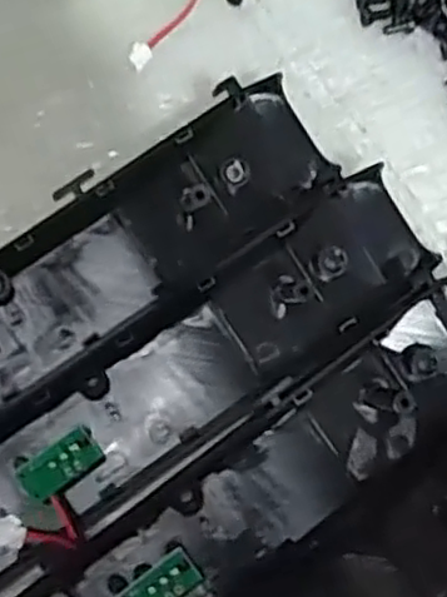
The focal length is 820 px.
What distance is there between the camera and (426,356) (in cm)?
32.7

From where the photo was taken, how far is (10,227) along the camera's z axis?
334mm

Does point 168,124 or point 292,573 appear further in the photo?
point 168,124

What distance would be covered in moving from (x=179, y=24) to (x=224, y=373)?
0.15 m

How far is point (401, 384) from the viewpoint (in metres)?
0.33

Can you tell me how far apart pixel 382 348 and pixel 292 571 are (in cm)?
9.3

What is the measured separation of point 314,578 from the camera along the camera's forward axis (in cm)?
31.2

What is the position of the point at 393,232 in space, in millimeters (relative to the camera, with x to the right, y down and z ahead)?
(68, -26, 336)

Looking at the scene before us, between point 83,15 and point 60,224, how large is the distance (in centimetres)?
9.6

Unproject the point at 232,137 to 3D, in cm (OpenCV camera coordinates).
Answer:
(0.3, -6.6, 33.9)

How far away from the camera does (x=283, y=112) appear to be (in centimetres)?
34.1

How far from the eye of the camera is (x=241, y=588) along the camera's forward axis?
1.008ft

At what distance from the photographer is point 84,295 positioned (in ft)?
1.07

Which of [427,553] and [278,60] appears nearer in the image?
[427,553]

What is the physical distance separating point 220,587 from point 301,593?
0.101ft

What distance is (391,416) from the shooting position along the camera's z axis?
32.5 centimetres

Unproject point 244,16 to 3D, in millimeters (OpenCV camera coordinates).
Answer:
(9, -121, 360)

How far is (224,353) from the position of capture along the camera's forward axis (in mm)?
325

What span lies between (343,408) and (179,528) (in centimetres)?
7.9
